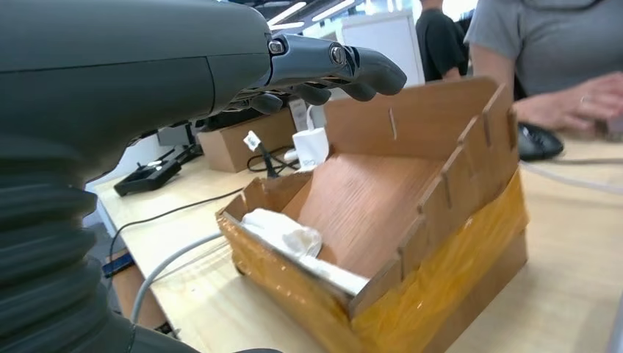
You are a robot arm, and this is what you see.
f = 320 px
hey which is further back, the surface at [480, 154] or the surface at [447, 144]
surface at [447, 144]
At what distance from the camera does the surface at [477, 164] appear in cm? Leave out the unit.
18.8
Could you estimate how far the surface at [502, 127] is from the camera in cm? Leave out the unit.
19.9
